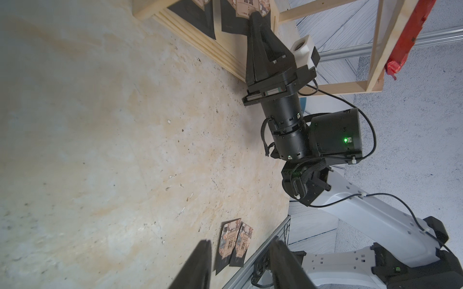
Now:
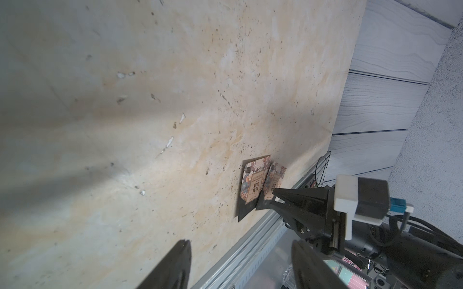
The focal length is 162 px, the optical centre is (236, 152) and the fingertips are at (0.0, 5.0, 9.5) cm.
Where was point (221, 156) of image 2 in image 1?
[208, 218]
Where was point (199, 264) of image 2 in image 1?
out of view
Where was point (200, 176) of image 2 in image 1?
[195, 233]
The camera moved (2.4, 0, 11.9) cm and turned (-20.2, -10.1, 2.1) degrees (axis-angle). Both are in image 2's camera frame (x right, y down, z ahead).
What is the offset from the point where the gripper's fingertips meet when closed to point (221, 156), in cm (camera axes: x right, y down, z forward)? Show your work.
Same point in image 1: (208, 218)
Lens distortion: small
With the camera's turn undone = (208, 218) rotated by (20.2, 10.1, -2.1) degrees = (239, 157)
Parallax in x = 239 - 221 = 18 px
Pixels from centre = 239 - 236 = 3 px
Depth = (focal length · move right - pixels from centre · move ahead) / parallax = (162 · 2.4 - 3 · 11.9) / 18 = (388.8 - 35.7) / 18 = 353.1 / 18 = 19.6 cm
Right of the camera = (x - centre x) · depth / focal length = (221 - 236) · 19.6 / 162 = -1.8 cm
Down from the camera = (y - centre y) · depth / focal length = (156 - 152) · 19.6 / 162 = 0.5 cm
Offset = (right, down, depth) - fingertips = (-1.8, 0.5, 19.6) - (0.0, 5.0, 9.5) = (-1.8, -4.5, 10.1) cm
Between the fingers? no
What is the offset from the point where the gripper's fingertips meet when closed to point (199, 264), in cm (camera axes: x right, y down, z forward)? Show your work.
Same point in image 1: out of view, so can't triangulate
Depth ≈ 21.2 cm
Right of the camera ≈ -4.9 cm
Down from the camera ≈ 13.6 cm
Offset = (right, down, depth) - fingertips = (-4.9, 13.6, 21.2) - (0.0, 5.0, 9.5) = (-4.9, 8.6, 11.7) cm
Between the fingers? no
